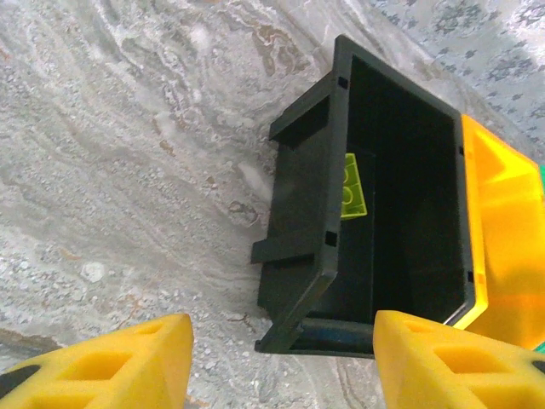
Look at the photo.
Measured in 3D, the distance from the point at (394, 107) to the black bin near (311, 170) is 87 millimetres.
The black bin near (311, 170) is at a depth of 194 millimetres.
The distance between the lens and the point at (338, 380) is 233 millimetres.
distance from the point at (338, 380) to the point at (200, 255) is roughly 133 millimetres
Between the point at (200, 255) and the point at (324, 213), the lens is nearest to the point at (324, 213).
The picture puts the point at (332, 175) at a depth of 166 millimetres.
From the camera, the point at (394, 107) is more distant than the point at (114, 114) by 37 millimetres.
